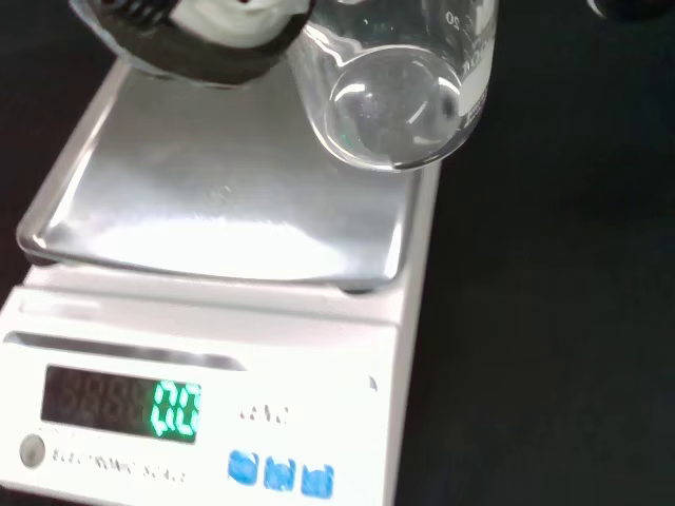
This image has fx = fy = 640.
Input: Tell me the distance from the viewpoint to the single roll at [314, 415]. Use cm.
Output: I can't find the single roll in this picture.
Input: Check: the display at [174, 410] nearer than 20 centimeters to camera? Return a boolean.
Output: False
